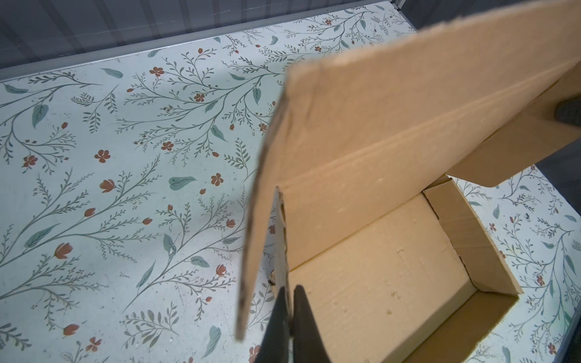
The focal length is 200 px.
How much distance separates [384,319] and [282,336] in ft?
0.846

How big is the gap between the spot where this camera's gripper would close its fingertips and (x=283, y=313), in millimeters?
20

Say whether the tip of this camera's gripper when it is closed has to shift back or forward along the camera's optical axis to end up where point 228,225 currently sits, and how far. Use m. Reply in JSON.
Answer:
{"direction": "forward", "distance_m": 0.171}

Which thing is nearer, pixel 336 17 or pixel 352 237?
pixel 352 237

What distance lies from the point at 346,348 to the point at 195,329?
0.175 metres

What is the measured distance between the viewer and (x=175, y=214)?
25.6 cm

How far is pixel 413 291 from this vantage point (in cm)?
27.7

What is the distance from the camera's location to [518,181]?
0.417 metres

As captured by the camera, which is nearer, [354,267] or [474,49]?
[474,49]

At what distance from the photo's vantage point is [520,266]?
0.347 m

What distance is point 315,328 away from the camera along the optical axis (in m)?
0.068

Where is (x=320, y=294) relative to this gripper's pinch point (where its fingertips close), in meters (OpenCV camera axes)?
(0.038, 0.080, 0.159)

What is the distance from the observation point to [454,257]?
0.987 ft

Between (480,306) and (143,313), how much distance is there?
1.339 ft

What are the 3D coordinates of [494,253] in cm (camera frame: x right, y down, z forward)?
(25.7, 8.5, 25.8)

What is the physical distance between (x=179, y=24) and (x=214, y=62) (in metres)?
0.102

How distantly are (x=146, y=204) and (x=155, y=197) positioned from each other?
0.012 metres

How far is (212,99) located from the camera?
32.4 cm

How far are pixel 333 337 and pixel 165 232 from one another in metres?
0.233

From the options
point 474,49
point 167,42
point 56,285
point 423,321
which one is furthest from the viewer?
point 167,42

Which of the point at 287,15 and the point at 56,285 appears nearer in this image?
the point at 56,285

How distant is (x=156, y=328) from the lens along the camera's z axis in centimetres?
21.5

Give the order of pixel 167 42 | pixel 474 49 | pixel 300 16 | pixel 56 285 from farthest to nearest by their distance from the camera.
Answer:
pixel 300 16 > pixel 167 42 > pixel 56 285 > pixel 474 49

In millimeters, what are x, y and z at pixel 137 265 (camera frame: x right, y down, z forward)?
(-172, 88, 229)

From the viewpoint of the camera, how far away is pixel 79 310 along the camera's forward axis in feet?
0.675

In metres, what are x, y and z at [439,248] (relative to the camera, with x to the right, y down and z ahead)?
(0.219, 0.092, 0.301)

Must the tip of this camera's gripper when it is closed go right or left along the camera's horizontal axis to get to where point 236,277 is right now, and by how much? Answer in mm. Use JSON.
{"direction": "left", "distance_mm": 65}
